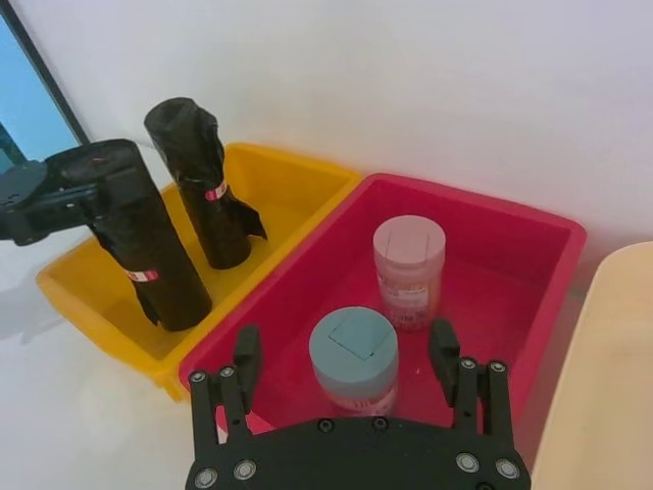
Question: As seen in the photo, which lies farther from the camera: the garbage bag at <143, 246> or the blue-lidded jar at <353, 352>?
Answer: The garbage bag.

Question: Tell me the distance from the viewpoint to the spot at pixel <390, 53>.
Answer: Around 30.2cm.

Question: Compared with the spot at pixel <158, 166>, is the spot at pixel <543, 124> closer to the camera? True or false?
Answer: True.

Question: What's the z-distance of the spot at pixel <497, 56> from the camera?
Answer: Around 26.0cm.

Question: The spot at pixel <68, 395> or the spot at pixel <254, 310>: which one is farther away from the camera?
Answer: The spot at pixel <68, 395>.

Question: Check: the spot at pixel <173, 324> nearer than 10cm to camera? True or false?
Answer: False.

